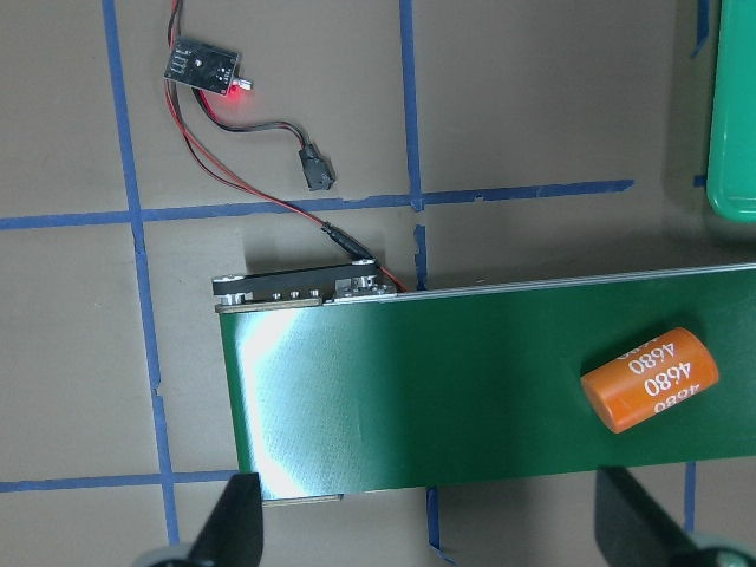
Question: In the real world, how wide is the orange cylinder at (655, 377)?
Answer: 4.9 cm

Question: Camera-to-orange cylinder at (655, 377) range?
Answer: 40.4 cm

